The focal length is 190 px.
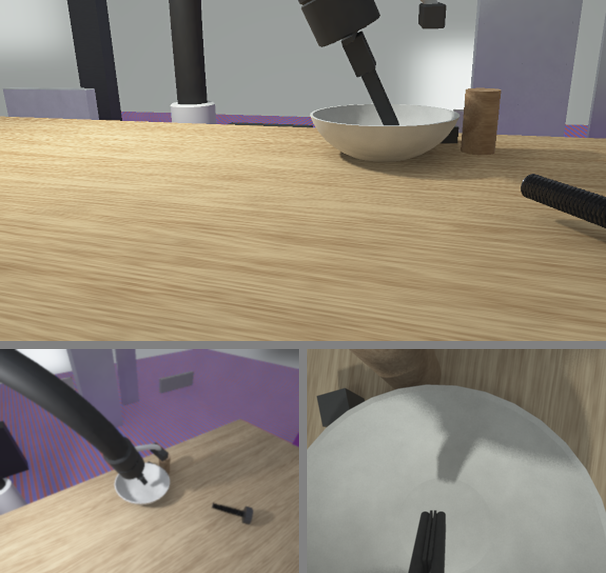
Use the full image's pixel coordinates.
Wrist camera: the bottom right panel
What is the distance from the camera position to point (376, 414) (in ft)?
0.35

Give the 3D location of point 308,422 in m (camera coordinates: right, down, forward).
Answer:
(-0.126, -0.033, 0.161)

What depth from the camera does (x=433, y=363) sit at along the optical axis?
0.12 m

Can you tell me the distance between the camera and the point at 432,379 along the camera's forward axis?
13.4 cm

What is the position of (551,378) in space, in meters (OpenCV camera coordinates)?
(0.069, -0.061, 0.138)

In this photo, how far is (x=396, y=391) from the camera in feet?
0.33

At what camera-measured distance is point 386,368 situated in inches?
3.91

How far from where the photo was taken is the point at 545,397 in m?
0.14

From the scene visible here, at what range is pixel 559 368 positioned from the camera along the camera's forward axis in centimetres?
13.8

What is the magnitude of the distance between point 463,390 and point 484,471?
0.200 ft

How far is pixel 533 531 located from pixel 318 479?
0.14m

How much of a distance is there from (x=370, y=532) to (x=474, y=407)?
11.9 cm

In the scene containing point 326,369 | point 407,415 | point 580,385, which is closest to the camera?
point 407,415

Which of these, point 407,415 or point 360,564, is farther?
point 360,564

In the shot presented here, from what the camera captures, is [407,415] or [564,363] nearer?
[407,415]

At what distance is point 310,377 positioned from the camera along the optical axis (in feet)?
0.53

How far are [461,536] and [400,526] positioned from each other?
0.05 meters
